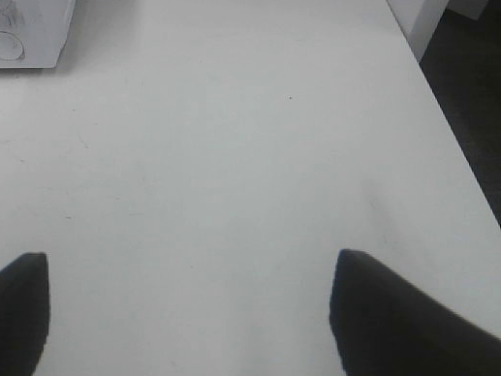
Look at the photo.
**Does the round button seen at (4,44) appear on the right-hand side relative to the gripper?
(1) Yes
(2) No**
2

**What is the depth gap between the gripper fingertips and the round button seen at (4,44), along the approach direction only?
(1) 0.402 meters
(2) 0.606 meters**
1

